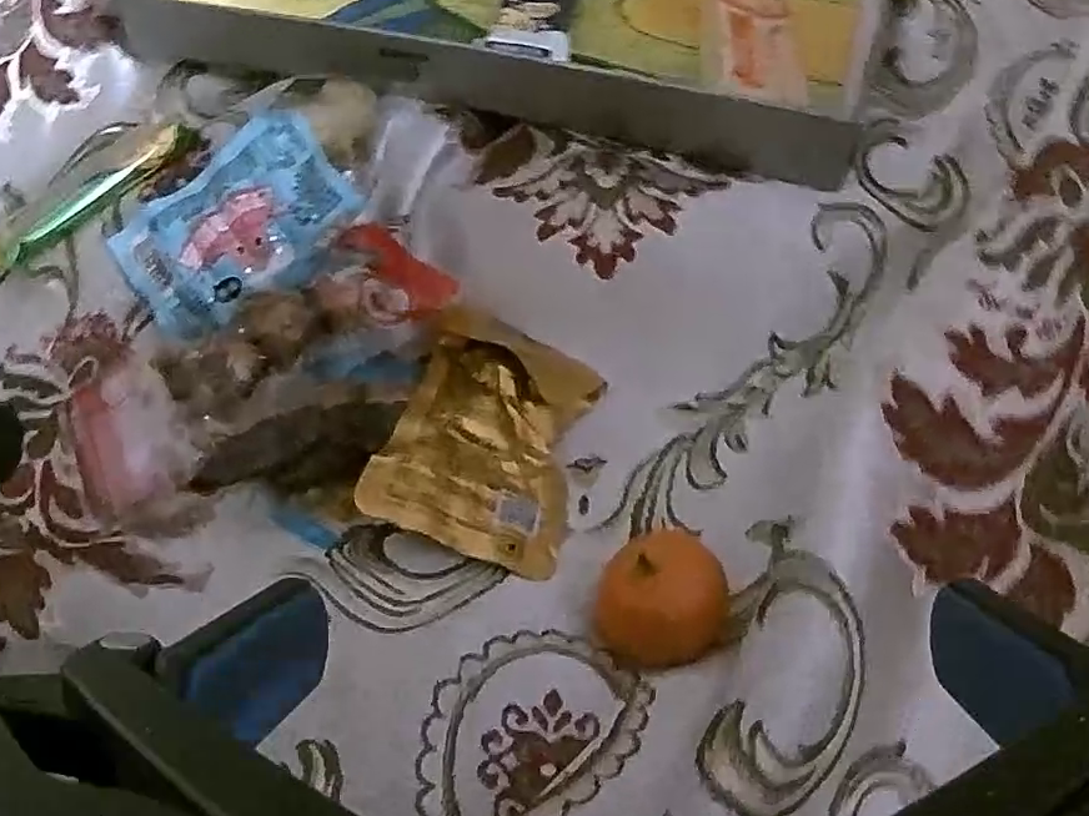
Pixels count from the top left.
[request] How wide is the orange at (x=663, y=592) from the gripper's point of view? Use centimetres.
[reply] About 3.5 cm.
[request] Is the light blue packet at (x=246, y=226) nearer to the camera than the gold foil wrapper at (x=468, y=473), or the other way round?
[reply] Looks like the gold foil wrapper.
